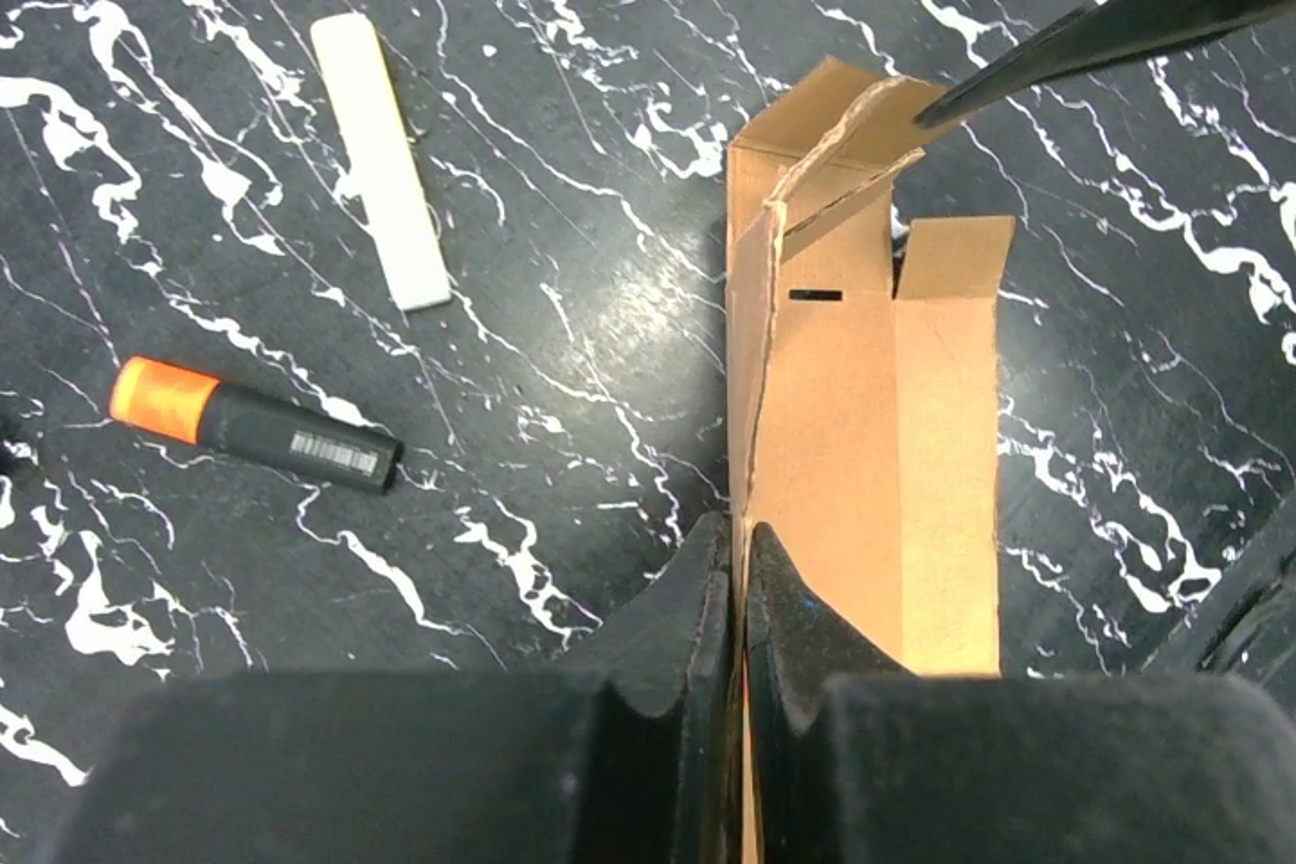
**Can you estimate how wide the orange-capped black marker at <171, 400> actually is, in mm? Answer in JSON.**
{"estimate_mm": 25}

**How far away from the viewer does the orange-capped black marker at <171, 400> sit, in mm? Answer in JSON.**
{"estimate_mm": 301}

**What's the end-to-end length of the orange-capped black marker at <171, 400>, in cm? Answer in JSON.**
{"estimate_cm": 11}

